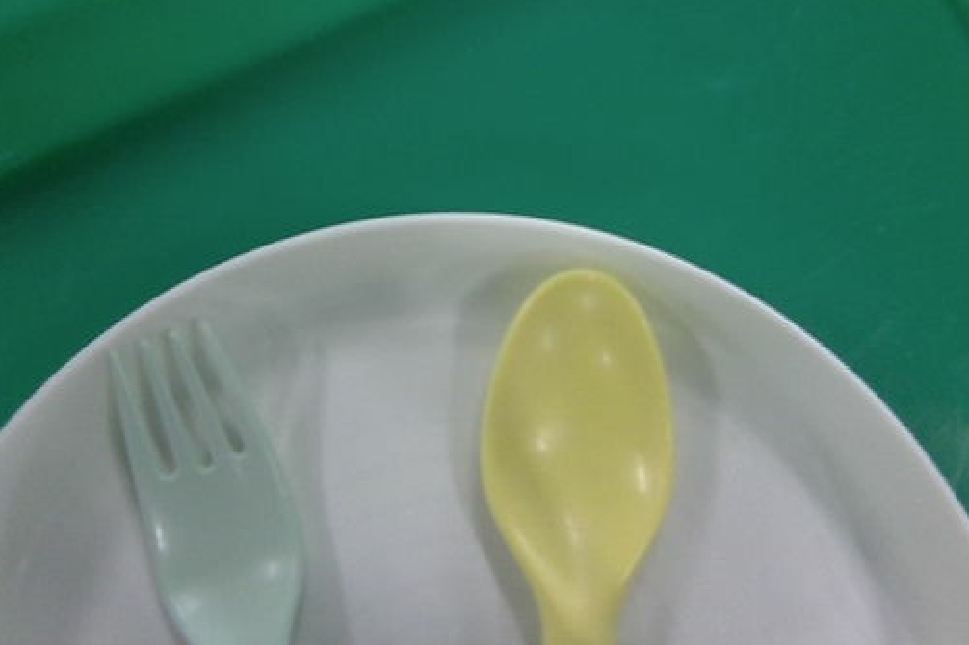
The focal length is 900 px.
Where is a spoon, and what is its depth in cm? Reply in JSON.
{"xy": [575, 438], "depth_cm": 15.1}
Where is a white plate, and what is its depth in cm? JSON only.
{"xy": [842, 547], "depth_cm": 15.3}
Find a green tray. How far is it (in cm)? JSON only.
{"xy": [459, 27], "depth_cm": 17.7}
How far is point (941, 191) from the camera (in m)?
0.173
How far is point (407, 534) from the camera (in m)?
0.156
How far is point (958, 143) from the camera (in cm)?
17.5
